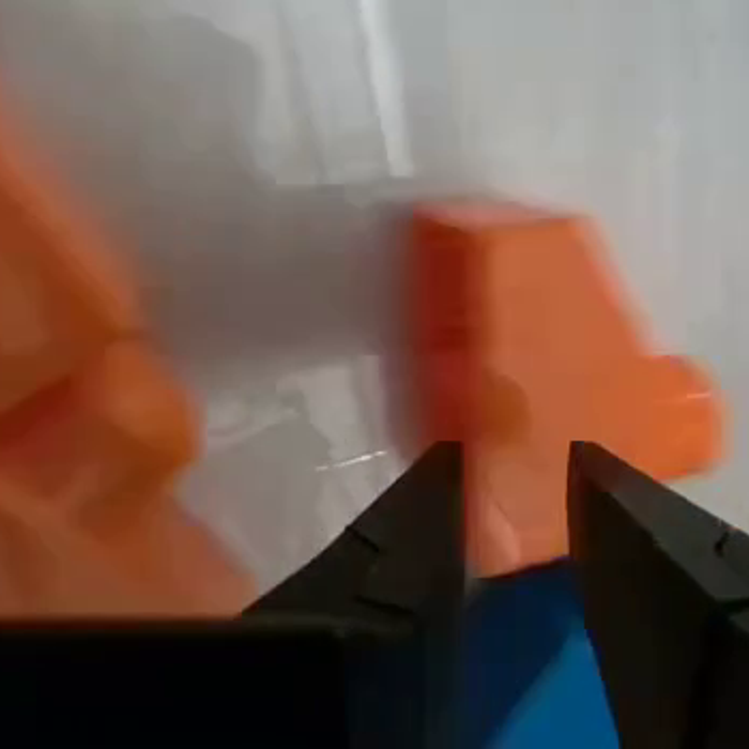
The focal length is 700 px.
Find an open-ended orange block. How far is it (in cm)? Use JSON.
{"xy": [540, 375], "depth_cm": 12.2}
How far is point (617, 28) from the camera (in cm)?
14.1
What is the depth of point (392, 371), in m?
0.146
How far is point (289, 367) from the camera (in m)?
0.138
